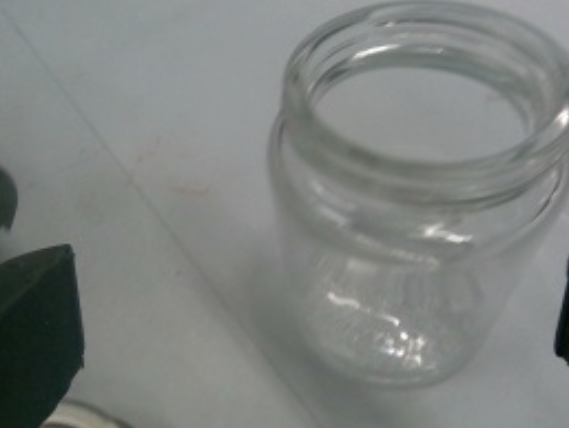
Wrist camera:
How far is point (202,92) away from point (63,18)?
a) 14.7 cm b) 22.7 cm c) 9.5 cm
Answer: a
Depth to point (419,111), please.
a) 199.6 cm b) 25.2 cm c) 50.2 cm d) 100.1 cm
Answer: b
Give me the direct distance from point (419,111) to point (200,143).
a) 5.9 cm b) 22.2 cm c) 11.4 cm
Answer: c
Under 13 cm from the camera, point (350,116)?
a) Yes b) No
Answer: b
